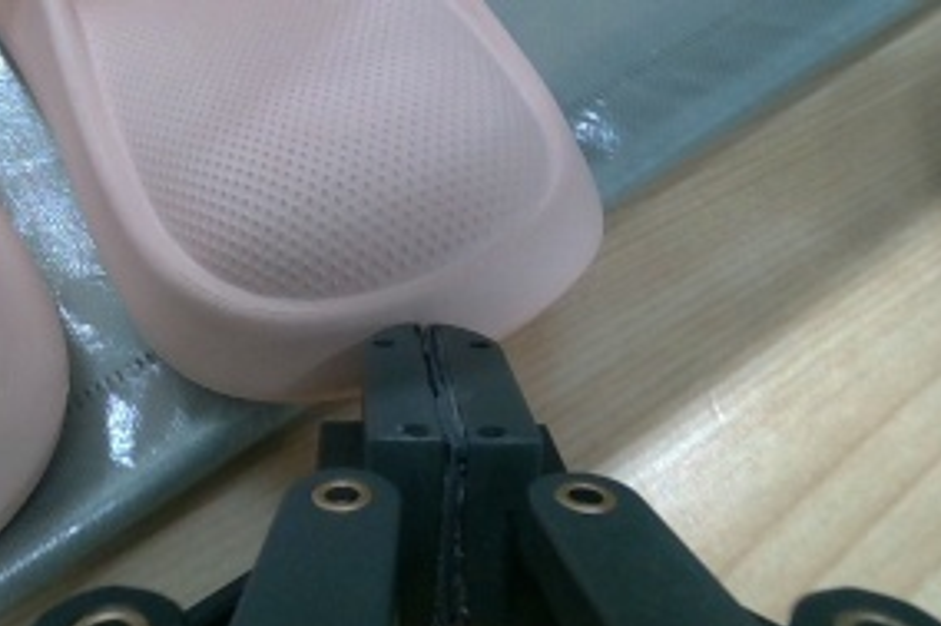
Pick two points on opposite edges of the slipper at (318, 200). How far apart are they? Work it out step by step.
Physical size ≈ 9.3 cm
Endpoints: (81, 200), (598, 200)
Size in the image = 598 - 81 = 517 px
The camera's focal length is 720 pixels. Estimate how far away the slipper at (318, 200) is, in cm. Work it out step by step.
Distance from the camera = focal length · physical size / size in the image = 720 · 9.3 / 517 = 13.0 cm
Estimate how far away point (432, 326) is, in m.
0.112
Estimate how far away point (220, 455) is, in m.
0.131
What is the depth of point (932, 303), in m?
0.146
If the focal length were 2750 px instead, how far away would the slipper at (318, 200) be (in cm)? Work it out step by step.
Distance from the camera = focal length · physical size / size in the image = 2750 · 9.3 / 517 = 49.5 cm
